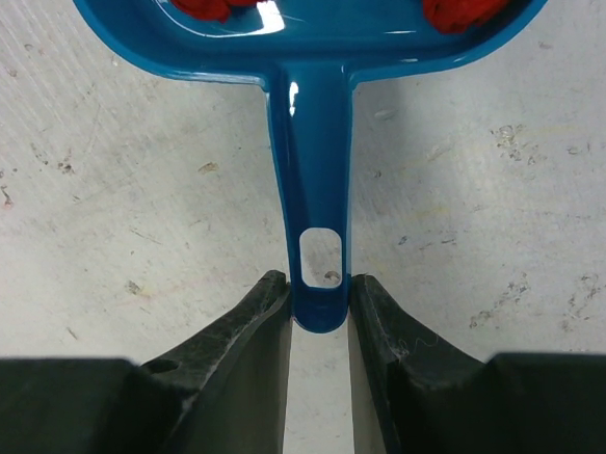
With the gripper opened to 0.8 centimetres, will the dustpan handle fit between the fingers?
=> no
